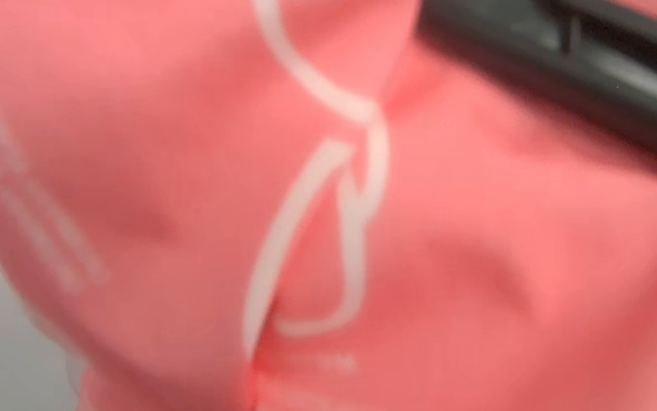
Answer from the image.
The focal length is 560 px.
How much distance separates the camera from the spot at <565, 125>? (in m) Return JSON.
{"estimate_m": 0.065}
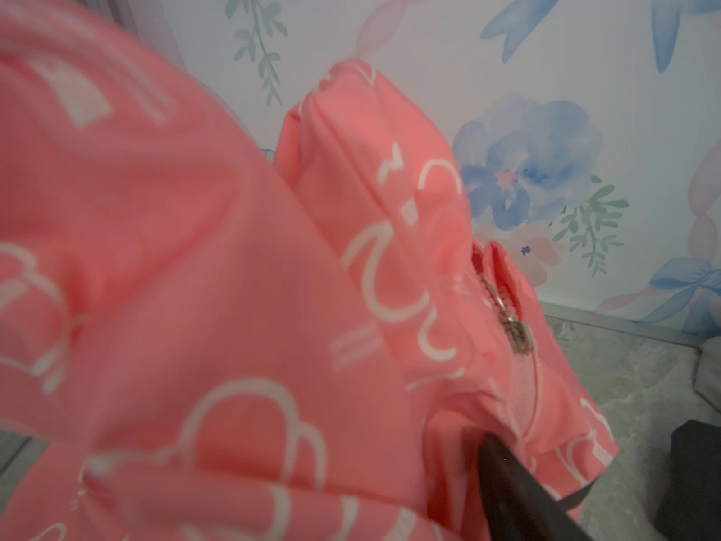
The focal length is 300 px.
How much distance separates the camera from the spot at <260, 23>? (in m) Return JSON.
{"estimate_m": 0.273}
